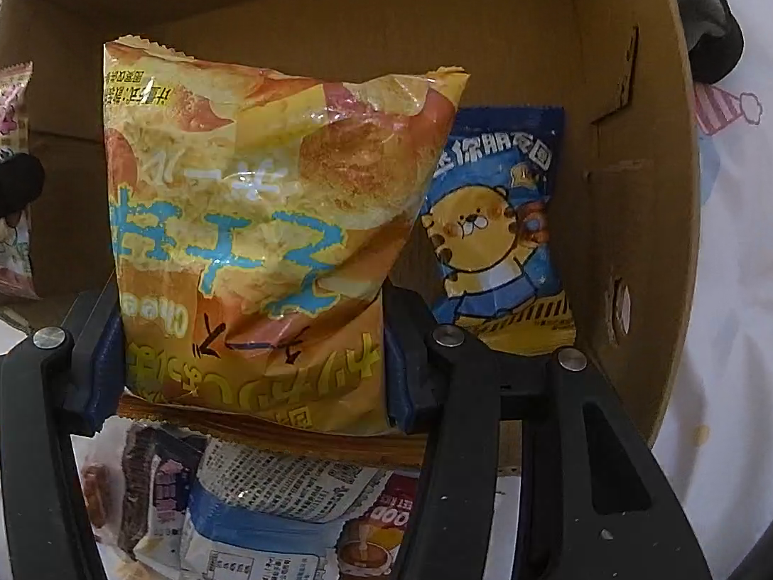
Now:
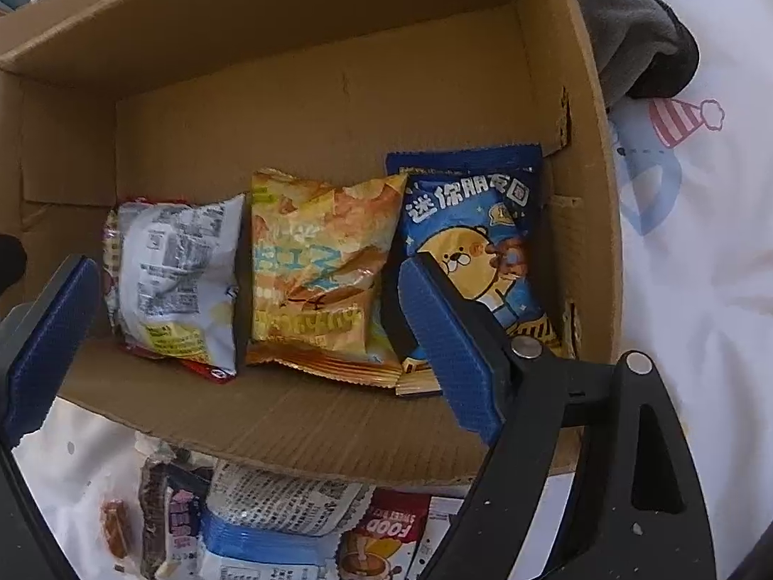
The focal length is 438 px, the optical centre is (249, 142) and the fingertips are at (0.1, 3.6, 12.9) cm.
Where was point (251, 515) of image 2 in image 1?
[249, 496]
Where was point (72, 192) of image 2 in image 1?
[77, 125]
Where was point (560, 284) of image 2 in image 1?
[601, 257]
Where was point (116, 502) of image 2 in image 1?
[96, 467]
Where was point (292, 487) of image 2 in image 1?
[298, 467]
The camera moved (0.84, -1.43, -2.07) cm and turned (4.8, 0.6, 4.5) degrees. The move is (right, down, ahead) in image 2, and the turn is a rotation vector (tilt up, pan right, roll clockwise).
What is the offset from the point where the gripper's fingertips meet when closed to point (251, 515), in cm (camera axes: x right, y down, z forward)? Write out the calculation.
In image 1: (249, 496)
Lens distortion: too large to triangulate
Depth ~ 13.1 cm
Right of the camera ~ 0.1 cm
Down from the camera ~ 15.3 cm
From the fingertips = (right, down, depth) - fingertips = (0.1, 15.3, 13.1) - (0.1, 3.6, 12.9) = (0.0, 11.7, 0.2) cm
If I closed now, would that point be between the fingertips? no
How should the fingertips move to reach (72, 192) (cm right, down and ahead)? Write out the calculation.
In image 1: (77, 125)
Lens distortion: too large to triangulate
Depth ~ 26.5 cm
Right of the camera ~ -11.4 cm
Down from the camera ~ 3.3 cm
From the fingertips = (right, down, depth) - fingertips = (-11.4, 3.3, 26.5) - (0.1, 3.6, 12.9) = (-11.5, -0.3, 13.6) cm
If I closed now, would that point be between the fingertips? no
